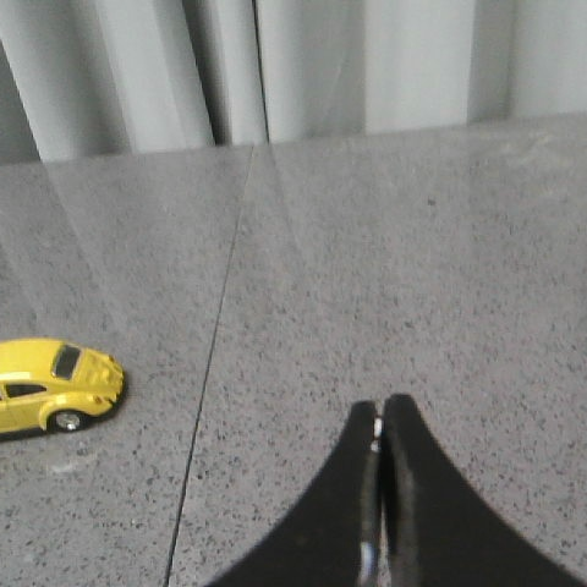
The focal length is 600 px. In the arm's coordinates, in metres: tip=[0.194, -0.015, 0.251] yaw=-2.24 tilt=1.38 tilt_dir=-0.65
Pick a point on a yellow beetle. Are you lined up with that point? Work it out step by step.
Yellow beetle: pixel (48, 382)
Going straight down, the gripper lands: below the picture
Error right in the picture ~ -0.187 m
Error up in the picture ~ 0.158 m
Picture right, in the arm's axes = (cos(yaw), sin(yaw)) = (cos(-2.24), sin(-2.24)) = (-0.620, -0.784)
Picture up, in the arm's axes = (-sin(yaw), cos(yaw)) = (0.784, -0.620)
Move = error right * picture right + error up * picture up = -0.187 * (-0.620, -0.784) + 0.158 * (0.784, -0.620) = (0.240, 0.049) m
Target = tip + move = (0.194, -0.015) + (0.240, 0.049) = (0.434, 0.034) m
Length of the move = sqrt(0.240**2 + 0.049**2) = 0.245 m
Lined up (within 0.02 m)? 0.245 >= 0.02, so no
